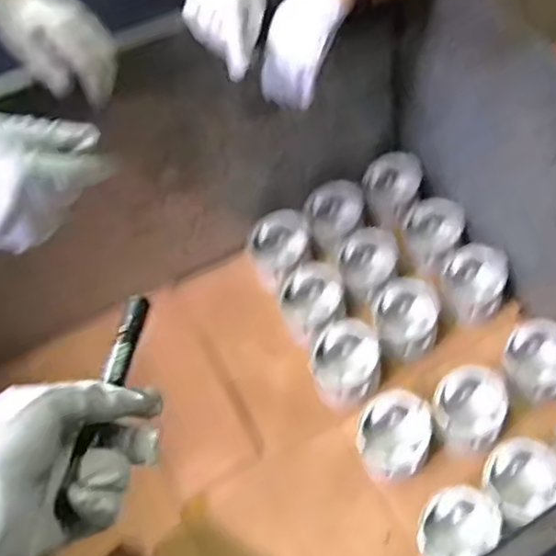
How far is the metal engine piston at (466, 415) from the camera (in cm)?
91.0
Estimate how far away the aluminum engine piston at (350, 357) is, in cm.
98.4
